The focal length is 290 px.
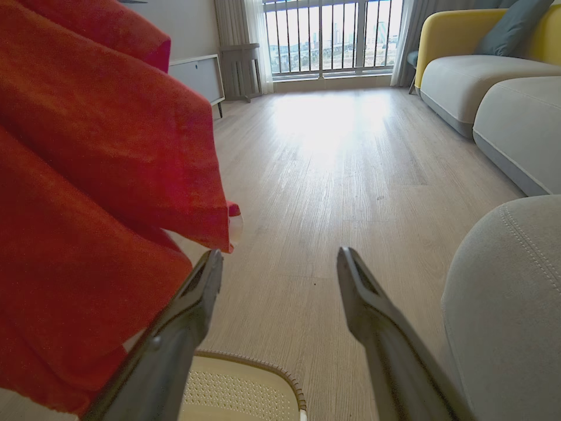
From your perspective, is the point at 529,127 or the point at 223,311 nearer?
the point at 223,311

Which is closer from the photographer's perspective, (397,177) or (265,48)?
(397,177)

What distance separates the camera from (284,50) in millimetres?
3396

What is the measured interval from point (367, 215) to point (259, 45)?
9.416ft

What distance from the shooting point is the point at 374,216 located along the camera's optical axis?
1.038 m

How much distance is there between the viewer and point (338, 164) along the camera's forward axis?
146.3cm

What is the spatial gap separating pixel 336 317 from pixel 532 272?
0.437 m

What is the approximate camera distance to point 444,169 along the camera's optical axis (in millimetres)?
1306

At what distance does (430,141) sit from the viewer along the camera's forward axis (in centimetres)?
161.0

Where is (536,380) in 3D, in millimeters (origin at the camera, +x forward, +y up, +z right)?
(269, -163, 245)

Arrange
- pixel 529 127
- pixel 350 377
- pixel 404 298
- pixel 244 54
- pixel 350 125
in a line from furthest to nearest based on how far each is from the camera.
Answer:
pixel 244 54 > pixel 350 125 > pixel 529 127 > pixel 404 298 > pixel 350 377

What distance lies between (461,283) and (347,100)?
262.8 centimetres

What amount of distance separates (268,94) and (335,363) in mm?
3327

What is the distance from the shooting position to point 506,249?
0.366 metres

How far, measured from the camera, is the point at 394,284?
2.476ft

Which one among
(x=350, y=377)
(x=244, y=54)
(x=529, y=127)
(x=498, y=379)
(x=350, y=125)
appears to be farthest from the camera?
(x=244, y=54)

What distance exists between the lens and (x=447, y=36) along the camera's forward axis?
7.148ft

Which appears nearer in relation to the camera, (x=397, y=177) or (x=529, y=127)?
(x=529, y=127)

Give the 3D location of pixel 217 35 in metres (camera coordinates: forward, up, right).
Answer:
(3.162, 1.945, -0.697)

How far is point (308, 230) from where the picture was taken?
100.5 centimetres

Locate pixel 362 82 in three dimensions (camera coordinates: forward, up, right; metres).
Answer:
(3.259, 1.446, 0.930)

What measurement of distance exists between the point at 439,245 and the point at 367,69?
10.070ft

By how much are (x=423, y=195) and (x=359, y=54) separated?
2.799 m
